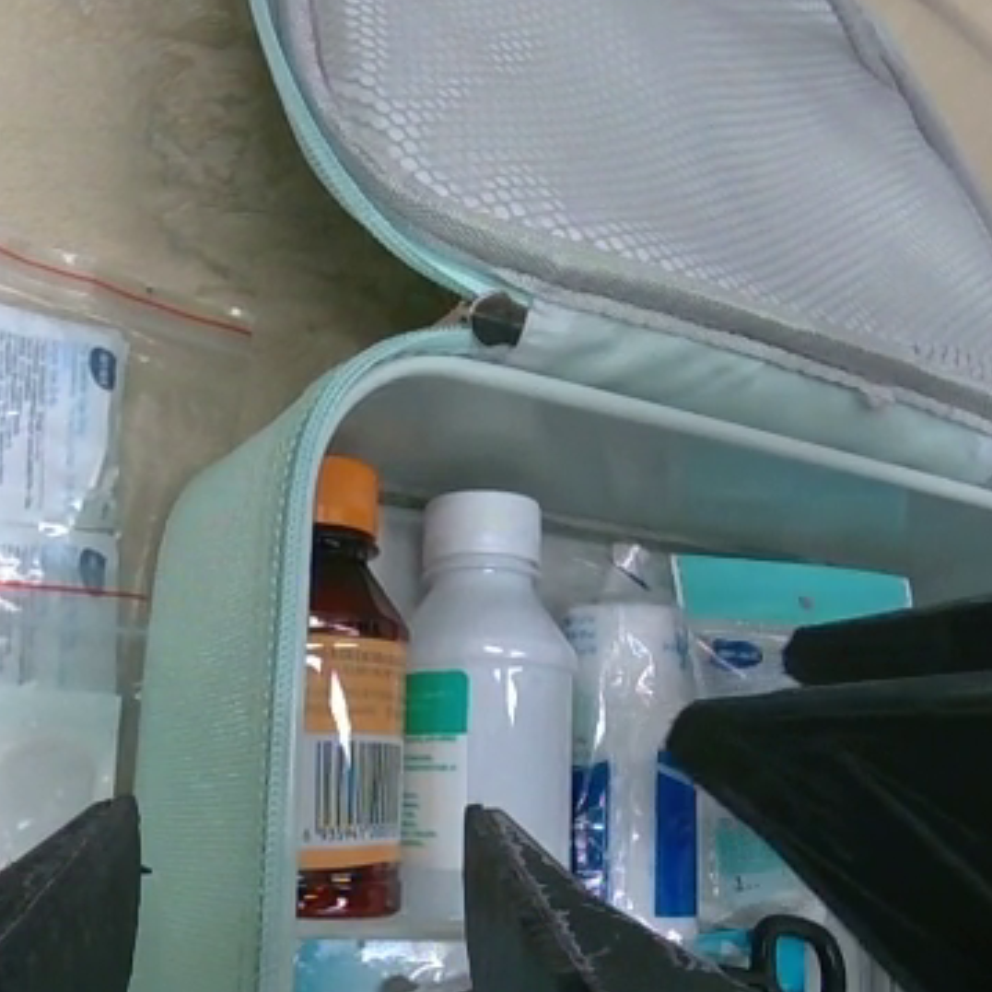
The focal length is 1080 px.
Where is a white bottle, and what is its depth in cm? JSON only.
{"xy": [490, 661], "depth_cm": 24.3}
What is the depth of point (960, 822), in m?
0.178
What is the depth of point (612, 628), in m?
0.266
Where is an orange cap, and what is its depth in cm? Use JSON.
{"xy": [349, 482], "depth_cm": 23.8}
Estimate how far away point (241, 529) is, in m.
0.202
